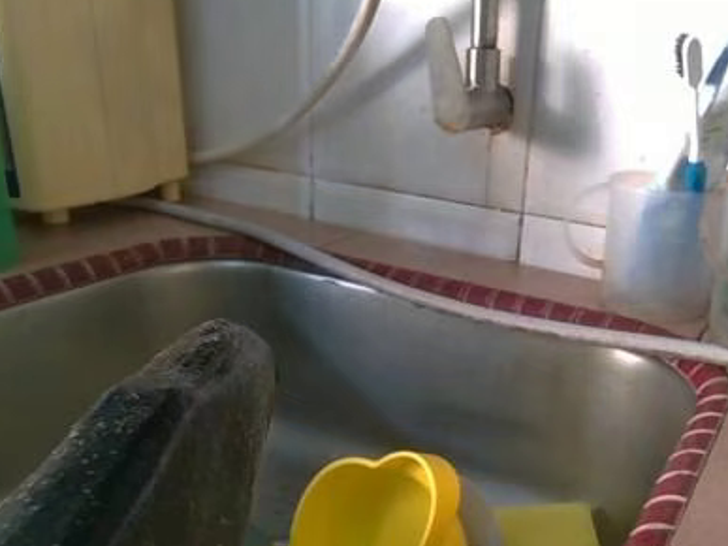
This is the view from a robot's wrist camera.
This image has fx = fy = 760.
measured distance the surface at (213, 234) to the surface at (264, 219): 5.7cm
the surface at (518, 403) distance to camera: 46.8cm
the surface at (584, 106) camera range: 50.0cm
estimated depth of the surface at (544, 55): 50.8cm
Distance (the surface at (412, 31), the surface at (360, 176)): 11.9cm
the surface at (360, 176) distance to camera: 61.5cm
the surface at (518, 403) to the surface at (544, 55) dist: 23.5cm
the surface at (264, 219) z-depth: 64.5cm
